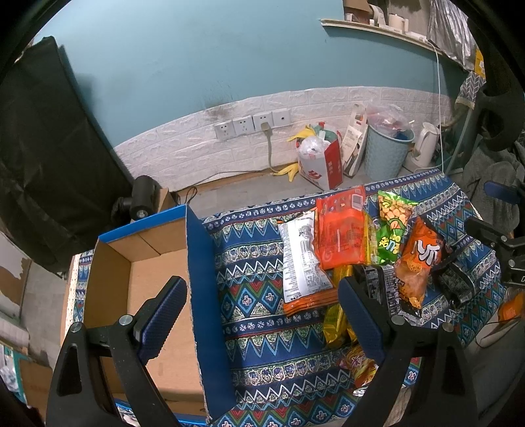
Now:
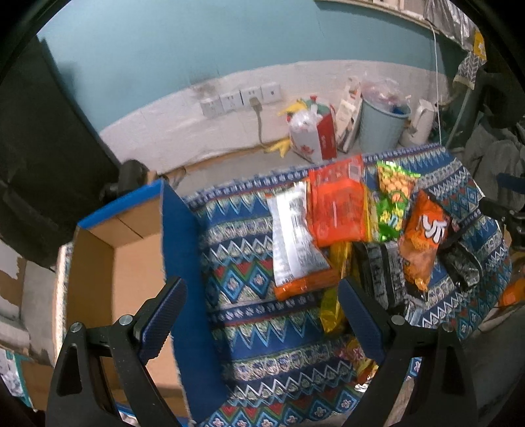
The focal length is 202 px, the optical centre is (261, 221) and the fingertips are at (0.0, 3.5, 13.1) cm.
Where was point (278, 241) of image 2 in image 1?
[288, 263]
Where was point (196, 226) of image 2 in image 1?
[213, 246]
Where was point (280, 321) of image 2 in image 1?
[288, 333]
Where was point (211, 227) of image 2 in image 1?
[227, 248]
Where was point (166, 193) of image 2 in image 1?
[188, 216]
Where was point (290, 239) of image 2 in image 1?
[299, 262]
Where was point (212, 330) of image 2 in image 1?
[225, 341]
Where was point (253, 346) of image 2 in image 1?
[262, 355]
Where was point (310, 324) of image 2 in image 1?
[314, 337]
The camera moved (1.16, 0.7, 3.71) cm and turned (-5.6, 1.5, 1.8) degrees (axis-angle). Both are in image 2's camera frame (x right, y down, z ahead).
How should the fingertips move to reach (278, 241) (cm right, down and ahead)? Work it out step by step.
In image 1: (288, 263)
Lens distortion: small
Without the rotation = (288, 263) rotated by (5.6, -1.5, -1.8) degrees = (283, 242)
Disparity in x = 283 - 278 = 5 px, too small to triangulate
Estimated depth ≈ 26.7 cm
Right of the camera = (x - centre x) * depth / focal length = (278 - 261) * 26.7 / 202 = 2.2 cm
Down from the camera = (y - centre y) * depth / focal length = (241 - 221) * 26.7 / 202 = 2.6 cm
Offset = (right, down, depth) - fingertips = (2.2, 2.6, 26.7) - (0.0, 3.5, 13.1) = (2.2, -0.9, 13.6) cm
Would closing now pinch that exact spot? no
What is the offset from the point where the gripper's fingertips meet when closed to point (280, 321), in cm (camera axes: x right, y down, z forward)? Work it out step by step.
In image 1: (288, 333)
Lens distortion: too large to triangulate
Estimated depth ≈ 24.2 cm
Right of the camera ≈ 2.6 cm
Down from the camera ≈ 13.1 cm
Offset = (right, down, depth) - fingertips = (2.6, 13.1, 24.2) - (0.0, 3.5, 13.1) = (2.6, 9.6, 11.1) cm
Would closing now pinch that exact spot? no
